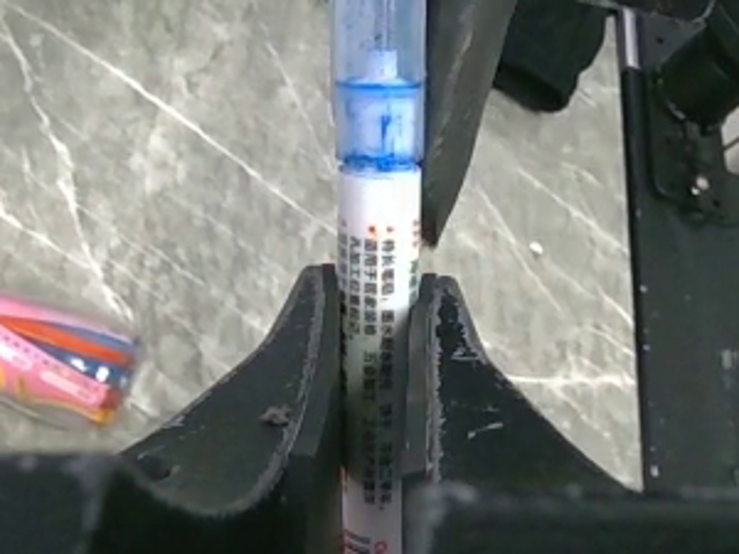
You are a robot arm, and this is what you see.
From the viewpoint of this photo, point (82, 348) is 16.4 inches away.
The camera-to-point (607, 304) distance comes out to 24.0 inches.
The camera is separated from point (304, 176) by 21.8 inches.
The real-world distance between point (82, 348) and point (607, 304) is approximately 13.1 inches.
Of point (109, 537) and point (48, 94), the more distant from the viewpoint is point (48, 94).
